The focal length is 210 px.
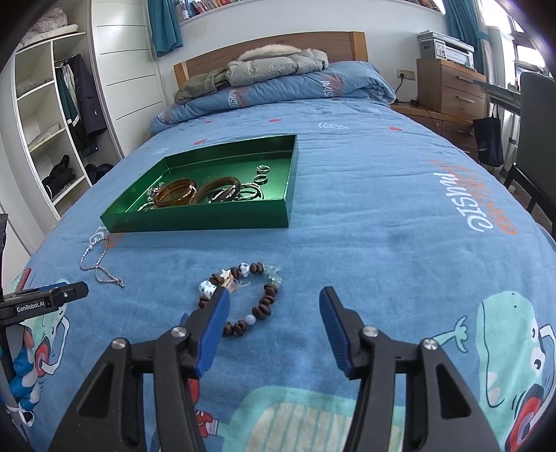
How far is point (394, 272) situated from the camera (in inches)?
6.13

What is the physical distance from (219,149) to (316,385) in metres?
0.414

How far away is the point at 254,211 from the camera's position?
0.695 feet

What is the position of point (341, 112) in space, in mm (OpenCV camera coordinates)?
(242, -441, 659)

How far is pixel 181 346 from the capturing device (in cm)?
6.4

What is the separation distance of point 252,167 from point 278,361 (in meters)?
0.301

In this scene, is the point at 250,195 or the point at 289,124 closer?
the point at 250,195

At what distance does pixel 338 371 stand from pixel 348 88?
50.73 inches

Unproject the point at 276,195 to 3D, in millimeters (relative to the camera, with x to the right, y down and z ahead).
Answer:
(1, -48, 268)

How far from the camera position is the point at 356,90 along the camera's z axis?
958 millimetres

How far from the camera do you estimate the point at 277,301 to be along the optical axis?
15.7 cm

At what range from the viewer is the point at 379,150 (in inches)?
13.77

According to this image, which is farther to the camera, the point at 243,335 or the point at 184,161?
the point at 184,161

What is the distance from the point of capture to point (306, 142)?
0.422 metres

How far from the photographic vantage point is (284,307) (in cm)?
15.3

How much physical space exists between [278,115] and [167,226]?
65.6 centimetres

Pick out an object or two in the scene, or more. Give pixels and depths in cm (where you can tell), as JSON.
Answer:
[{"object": "wooden dresser", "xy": [448, 87]}, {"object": "tray", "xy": [209, 221], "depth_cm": 22.9}, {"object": "dark chair", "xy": [535, 115]}]

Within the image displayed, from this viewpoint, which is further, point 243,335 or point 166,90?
point 166,90
